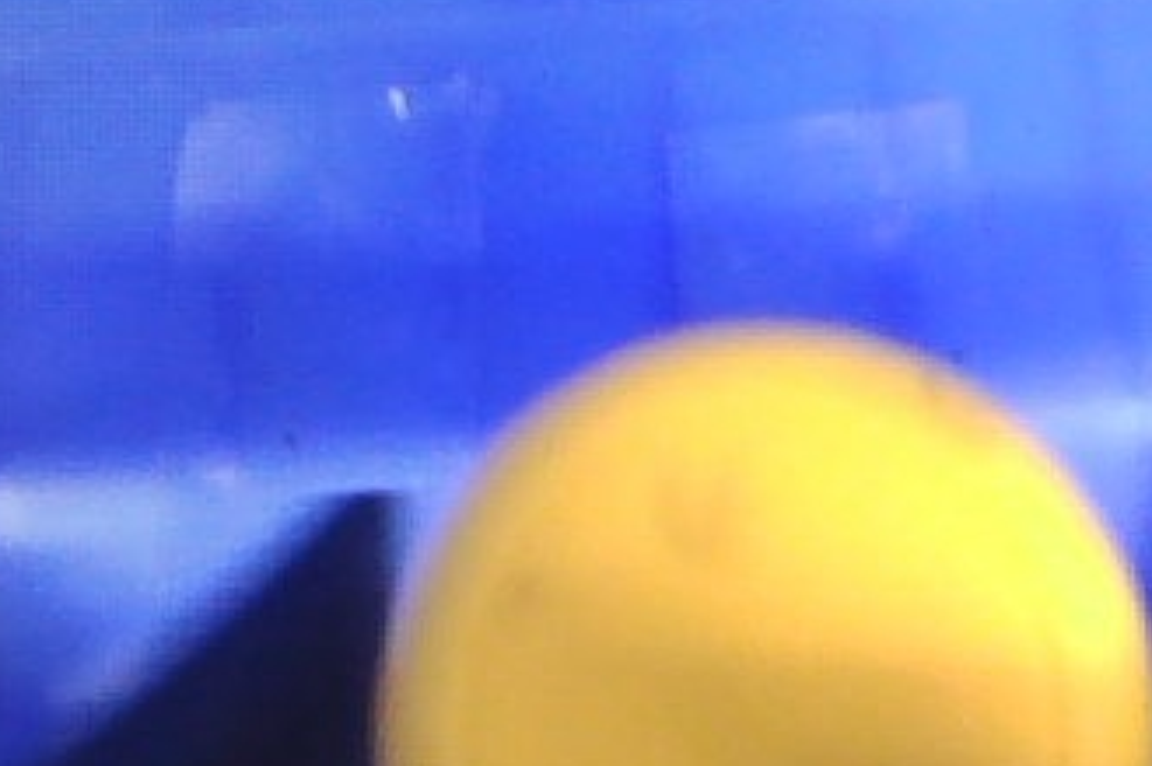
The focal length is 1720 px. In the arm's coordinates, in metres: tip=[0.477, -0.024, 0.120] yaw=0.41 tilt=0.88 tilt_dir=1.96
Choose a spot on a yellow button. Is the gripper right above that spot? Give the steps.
Yellow button: at (775, 683)
Where the gripper would land: (800, 604)
Gap right in the picture ≈ -0.003 m
Gap up in the picture ≈ -0.011 m
Picture right, in the arm's axes = (cos(yaw), sin(yaw)) = (cos(0.41), sin(0.41)) = (0.917, 0.399)
Picture up, in the arm's axes = (-sin(yaw), cos(yaw)) = (-0.399, 0.917)
Move = gap right × picture right + gap up × picture up = -0.003 × (0.917, 0.399) + (-0.011) × (-0.399, 0.917) = (0.002, -0.011) m
New position = tip + move = (0.477, -0.024) + (0.002, -0.011) = (0.479, -0.035) m
Length of the move = √(0.002² + (-0.011)²) = 0.011 m
Lined up (within 0.02 m)? 0.011 < 0.02, so yes
